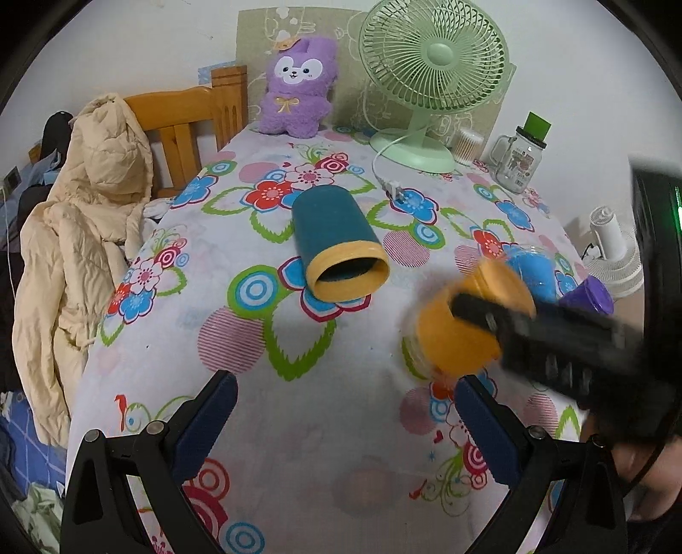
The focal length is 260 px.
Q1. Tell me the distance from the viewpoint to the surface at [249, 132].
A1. approximately 432 millimetres

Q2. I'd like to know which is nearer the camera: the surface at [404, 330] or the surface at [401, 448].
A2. the surface at [401, 448]

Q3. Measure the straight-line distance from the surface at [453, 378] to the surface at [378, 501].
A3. approximately 117 millimetres

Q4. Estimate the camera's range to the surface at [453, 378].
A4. approximately 199 millimetres

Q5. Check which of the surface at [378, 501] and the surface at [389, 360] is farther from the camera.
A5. the surface at [389, 360]

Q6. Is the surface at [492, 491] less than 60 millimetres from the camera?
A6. nope

